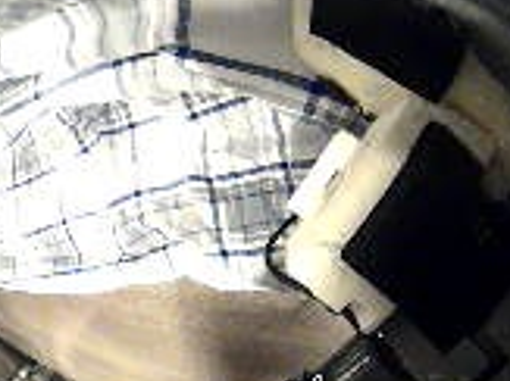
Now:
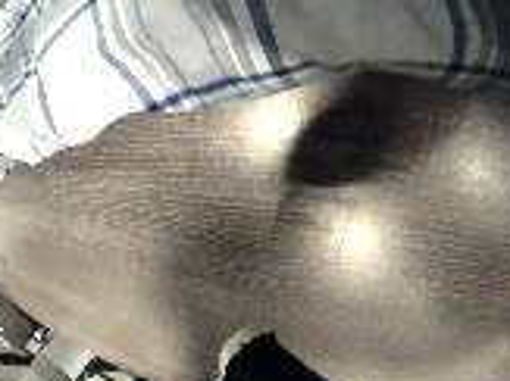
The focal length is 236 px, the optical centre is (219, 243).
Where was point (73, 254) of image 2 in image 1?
[186, 337]
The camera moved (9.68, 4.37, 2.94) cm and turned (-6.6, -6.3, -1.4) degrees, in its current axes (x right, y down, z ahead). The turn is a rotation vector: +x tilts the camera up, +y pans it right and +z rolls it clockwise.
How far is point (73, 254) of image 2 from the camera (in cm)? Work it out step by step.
Match in image 1: (186, 337)
Lens distortion: too large to triangulate
Depth ~ 15.2 cm
